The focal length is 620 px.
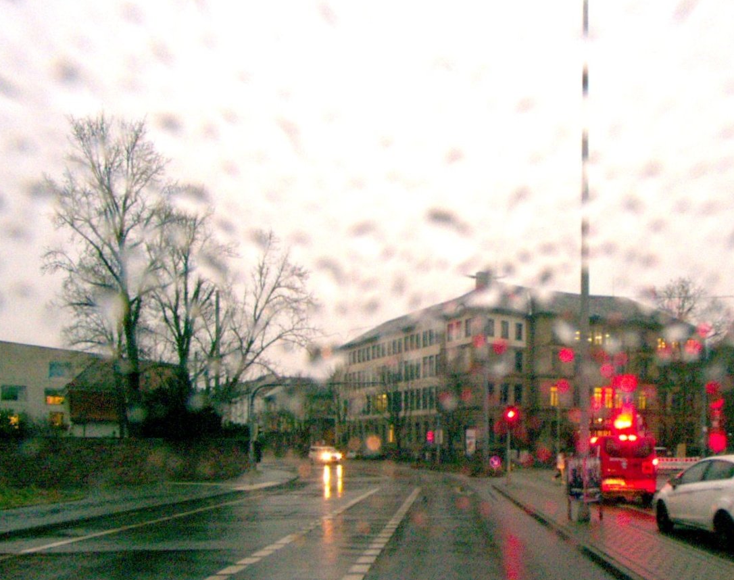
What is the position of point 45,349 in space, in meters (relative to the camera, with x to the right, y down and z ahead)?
(-40.43, 8.27, 85.28)

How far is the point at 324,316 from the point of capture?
3751cm

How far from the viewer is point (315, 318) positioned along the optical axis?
37217 millimetres

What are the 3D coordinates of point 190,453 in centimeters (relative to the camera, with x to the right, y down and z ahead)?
(-957, 899, 3437)

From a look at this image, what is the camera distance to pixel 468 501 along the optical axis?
1853 cm

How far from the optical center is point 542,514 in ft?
43.2

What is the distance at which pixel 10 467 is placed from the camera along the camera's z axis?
26375mm

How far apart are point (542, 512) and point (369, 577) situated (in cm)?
758

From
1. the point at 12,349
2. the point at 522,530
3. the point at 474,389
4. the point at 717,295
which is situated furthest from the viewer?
the point at 12,349

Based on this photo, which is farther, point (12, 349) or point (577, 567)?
point (12, 349)

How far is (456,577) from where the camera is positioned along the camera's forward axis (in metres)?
7.38

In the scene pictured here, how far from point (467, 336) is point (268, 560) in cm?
7190

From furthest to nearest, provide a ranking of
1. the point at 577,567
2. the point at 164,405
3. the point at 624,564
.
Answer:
the point at 164,405 > the point at 577,567 > the point at 624,564

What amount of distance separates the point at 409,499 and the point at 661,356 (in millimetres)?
61621

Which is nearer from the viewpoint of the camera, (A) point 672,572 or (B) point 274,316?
(A) point 672,572

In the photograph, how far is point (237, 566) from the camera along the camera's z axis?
896 cm

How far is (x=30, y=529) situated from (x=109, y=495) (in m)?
10.3

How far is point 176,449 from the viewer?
33337 mm

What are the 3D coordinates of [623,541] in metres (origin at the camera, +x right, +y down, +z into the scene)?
(4.14, 3.90, 8.84)

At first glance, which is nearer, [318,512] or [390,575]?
[390,575]

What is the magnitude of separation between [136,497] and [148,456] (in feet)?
31.6

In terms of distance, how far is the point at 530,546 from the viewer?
9.50 meters

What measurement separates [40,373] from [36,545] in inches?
3153
